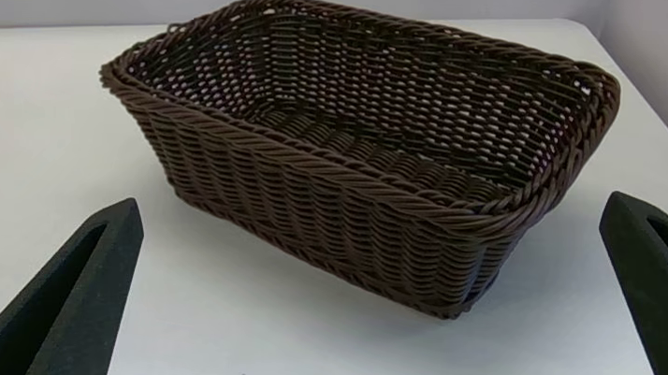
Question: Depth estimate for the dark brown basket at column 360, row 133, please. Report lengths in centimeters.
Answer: approx. 49.8 centimeters

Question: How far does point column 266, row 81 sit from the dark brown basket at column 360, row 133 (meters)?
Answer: approx. 0.095 meters

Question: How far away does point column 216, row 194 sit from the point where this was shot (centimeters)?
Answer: approx. 39.8 centimeters

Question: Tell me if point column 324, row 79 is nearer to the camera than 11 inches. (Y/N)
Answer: N

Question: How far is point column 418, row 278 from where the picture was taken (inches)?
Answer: approx. 12.9 inches

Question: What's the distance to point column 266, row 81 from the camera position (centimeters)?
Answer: approx. 52.4 centimeters

